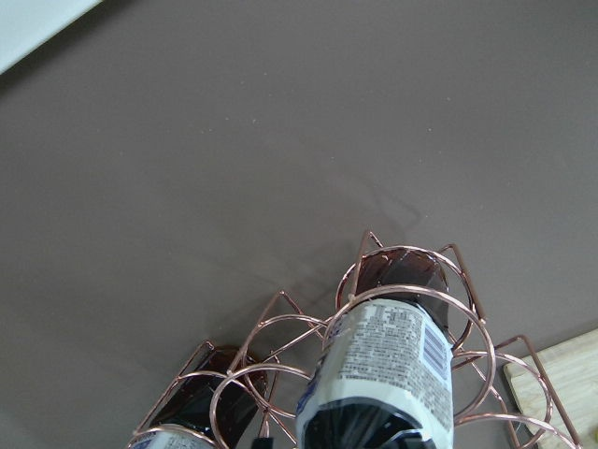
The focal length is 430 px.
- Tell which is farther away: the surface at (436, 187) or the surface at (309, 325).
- the surface at (309, 325)
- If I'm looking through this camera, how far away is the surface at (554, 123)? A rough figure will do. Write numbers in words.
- thirty-one centimetres
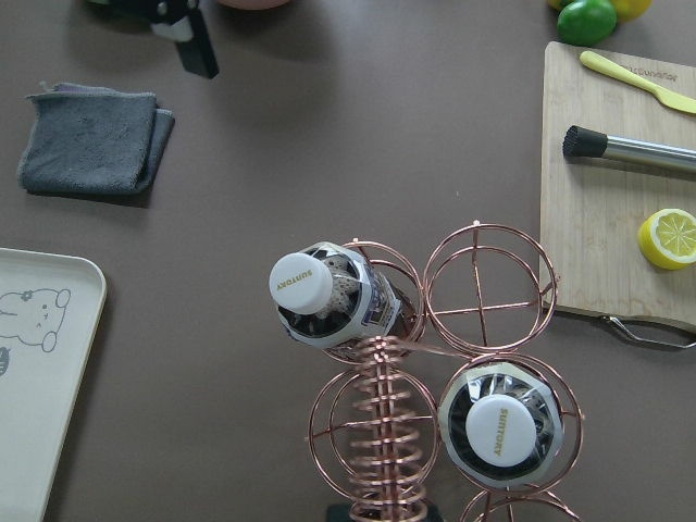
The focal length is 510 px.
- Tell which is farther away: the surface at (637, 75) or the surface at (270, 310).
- the surface at (637, 75)
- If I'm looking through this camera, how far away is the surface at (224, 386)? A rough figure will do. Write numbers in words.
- forty-five centimetres
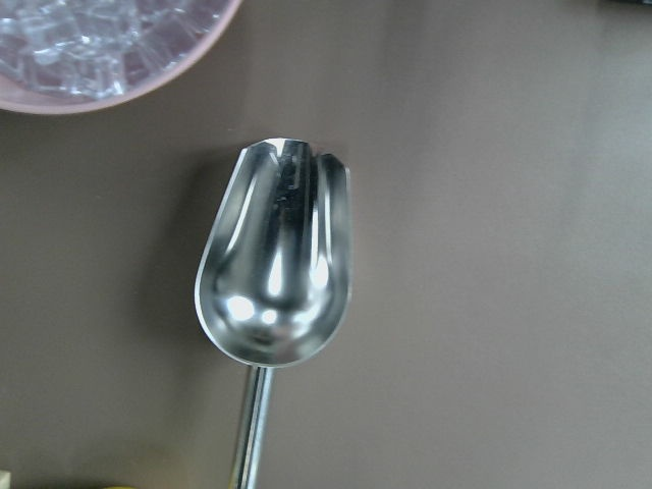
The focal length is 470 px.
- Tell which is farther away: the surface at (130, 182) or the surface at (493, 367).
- the surface at (493, 367)
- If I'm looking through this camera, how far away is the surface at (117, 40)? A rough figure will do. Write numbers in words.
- twenty-nine centimetres
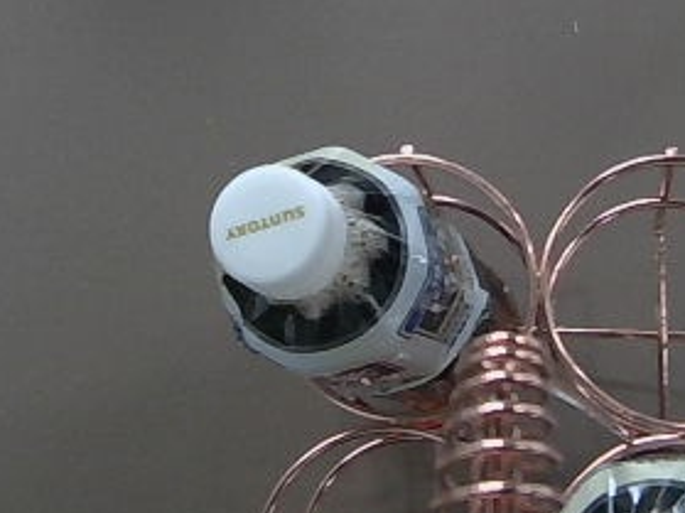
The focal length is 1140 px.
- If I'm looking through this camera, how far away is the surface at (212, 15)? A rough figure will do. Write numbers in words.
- fifty-four centimetres
